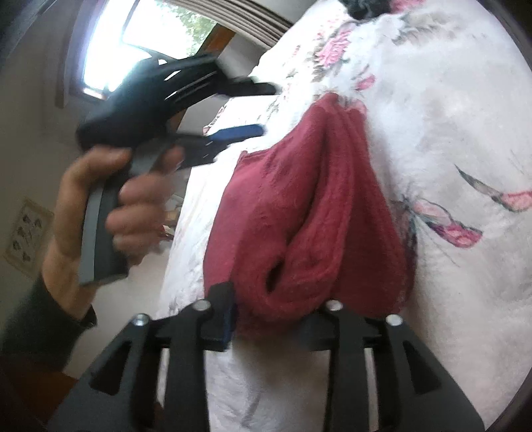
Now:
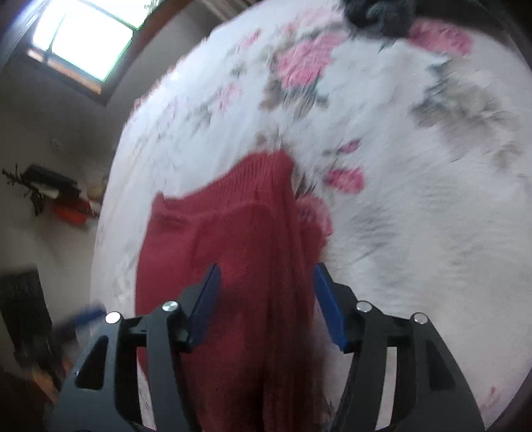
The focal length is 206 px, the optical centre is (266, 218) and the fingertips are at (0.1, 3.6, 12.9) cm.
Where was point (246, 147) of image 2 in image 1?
[308, 105]
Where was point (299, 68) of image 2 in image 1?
[332, 54]
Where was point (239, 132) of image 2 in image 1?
[301, 102]
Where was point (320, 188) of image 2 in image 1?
[354, 94]
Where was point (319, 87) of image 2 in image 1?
[344, 56]
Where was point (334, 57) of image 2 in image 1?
[350, 40]
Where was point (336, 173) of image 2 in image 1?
[361, 83]
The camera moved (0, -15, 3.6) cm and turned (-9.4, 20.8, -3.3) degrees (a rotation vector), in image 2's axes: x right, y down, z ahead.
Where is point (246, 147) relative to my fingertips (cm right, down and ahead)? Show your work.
Same point in image 1: (308, 105)
Lens distortion: too large to triangulate
Depth ≈ 23.9 cm
Right of the camera ≈ -2.3 cm
Down from the camera ≈ -8.7 cm
Offset = (right, down, depth) − fingertips = (-2.3, -8.7, 23.9) − (0.1, 3.6, 12.9) = (-2.4, -12.3, 11.0) cm
Between the fingers? no
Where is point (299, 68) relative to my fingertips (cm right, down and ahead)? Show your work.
Same point in image 1: (332, 54)
Lens distortion: too large to triangulate
Depth ≈ 22.3 cm
Right of the camera ≈ 4.5 cm
Down from the camera ≈ -20.4 cm
Offset = (right, down, depth) − fingertips = (4.5, -20.4, 22.3) − (0.1, 3.6, 12.9) = (4.4, -24.0, 9.4) cm
Between the fingers? no
